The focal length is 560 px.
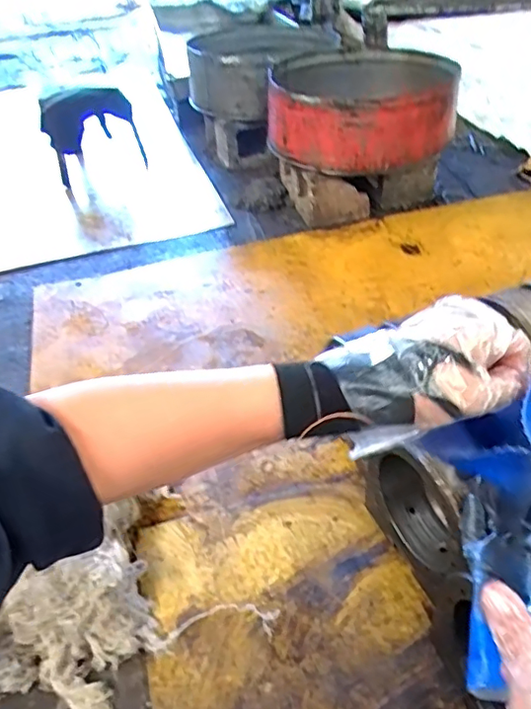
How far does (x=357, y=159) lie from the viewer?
150.7cm

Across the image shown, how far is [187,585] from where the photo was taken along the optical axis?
88.2 cm

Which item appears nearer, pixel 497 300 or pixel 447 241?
pixel 497 300

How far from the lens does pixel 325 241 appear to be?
160.8 cm

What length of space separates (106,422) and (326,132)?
4.339 feet

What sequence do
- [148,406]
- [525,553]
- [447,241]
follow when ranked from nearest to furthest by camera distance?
[148,406]
[525,553]
[447,241]

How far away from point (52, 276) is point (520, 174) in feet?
5.01

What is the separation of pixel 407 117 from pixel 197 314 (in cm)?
75.6

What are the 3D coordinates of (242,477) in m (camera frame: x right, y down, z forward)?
(-0.043, 0.228, 1.029)

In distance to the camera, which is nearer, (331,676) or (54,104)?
(331,676)

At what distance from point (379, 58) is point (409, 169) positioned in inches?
15.33

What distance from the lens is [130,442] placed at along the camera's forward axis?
33.1 cm

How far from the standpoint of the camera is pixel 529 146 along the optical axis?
6.793ft

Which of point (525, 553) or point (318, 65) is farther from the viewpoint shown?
point (318, 65)

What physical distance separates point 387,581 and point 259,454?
32.5cm

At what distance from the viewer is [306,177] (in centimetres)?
162.4

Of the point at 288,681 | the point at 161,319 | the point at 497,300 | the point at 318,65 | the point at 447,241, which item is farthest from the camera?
the point at 318,65

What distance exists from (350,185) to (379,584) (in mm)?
1176

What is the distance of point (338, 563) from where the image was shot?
88.8cm

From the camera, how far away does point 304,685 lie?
0.76m

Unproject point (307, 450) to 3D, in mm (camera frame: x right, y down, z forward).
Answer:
(81, 185, 1070)

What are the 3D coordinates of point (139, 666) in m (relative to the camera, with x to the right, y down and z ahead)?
(-0.177, 0.439, 0.784)

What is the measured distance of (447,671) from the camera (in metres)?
0.76
